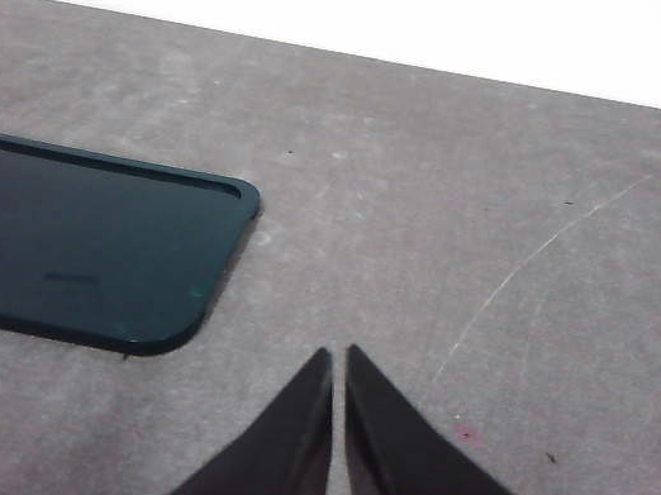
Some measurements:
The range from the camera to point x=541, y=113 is 0.614 metres.
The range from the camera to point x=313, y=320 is 0.303 metres.
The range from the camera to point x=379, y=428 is 0.087 metres.
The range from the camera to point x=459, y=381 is 0.282 metres.
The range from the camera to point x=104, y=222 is 0.342 metres.
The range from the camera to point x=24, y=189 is 0.359 metres.
